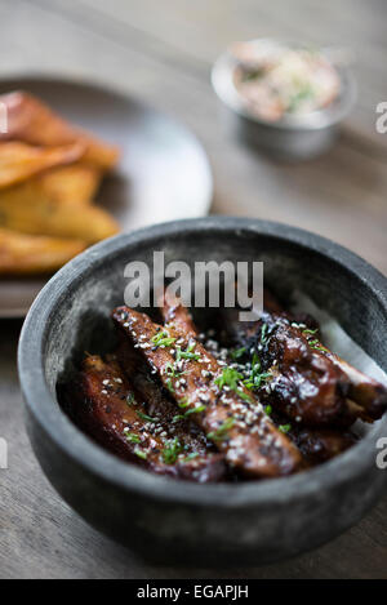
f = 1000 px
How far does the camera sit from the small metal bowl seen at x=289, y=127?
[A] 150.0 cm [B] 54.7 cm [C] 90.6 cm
B
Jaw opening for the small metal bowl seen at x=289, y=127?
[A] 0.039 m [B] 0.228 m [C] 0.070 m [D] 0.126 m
C
